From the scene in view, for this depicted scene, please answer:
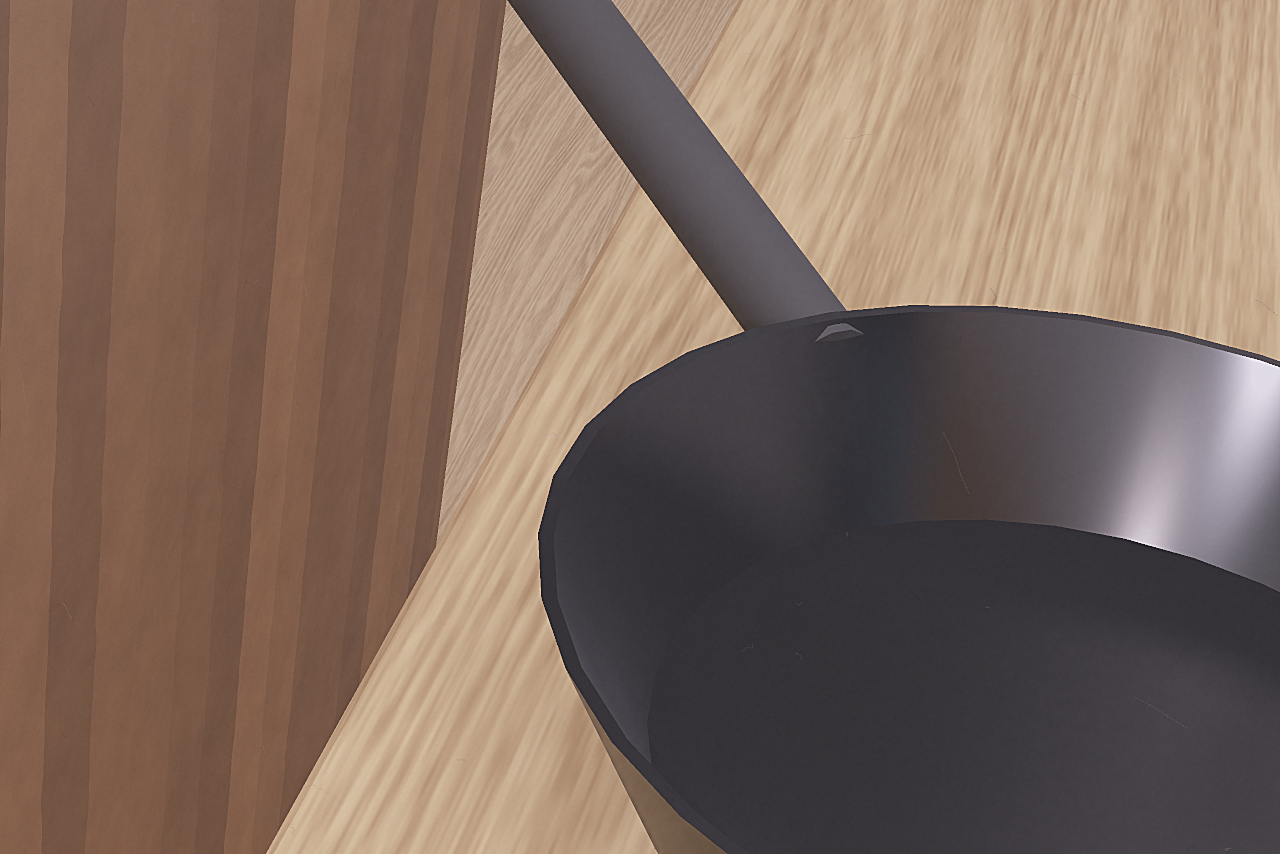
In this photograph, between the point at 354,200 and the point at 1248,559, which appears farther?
the point at 354,200

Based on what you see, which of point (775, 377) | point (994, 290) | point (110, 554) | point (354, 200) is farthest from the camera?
point (354, 200)

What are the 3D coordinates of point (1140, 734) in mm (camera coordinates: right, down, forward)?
(103, 63, 542)

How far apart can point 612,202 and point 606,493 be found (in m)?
2.204

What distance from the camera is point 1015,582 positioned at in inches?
22.96

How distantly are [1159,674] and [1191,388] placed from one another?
0.251ft

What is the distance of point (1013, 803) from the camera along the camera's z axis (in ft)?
1.694

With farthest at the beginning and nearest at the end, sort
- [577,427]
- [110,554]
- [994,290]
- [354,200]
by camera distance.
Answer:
1. [354,200]
2. [110,554]
3. [994,290]
4. [577,427]

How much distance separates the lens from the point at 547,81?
295.3 cm

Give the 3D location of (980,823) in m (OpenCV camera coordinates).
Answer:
(0.066, 0.077, 0.509)

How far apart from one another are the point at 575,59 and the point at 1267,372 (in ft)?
0.611

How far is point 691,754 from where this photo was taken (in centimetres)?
51.4

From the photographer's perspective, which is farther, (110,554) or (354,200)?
(354,200)

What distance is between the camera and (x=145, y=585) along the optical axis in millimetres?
1365

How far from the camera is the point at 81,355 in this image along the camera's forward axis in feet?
3.875

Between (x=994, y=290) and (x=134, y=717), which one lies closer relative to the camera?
(x=994, y=290)

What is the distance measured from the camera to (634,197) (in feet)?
2.383

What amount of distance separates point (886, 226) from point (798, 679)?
22.4 centimetres

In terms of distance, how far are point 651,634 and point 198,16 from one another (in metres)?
0.757

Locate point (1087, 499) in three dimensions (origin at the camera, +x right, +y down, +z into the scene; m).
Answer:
(0.103, 0.017, 0.605)

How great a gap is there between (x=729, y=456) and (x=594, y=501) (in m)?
0.054

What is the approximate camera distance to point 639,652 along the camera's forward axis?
529 mm

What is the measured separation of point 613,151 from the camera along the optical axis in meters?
2.824
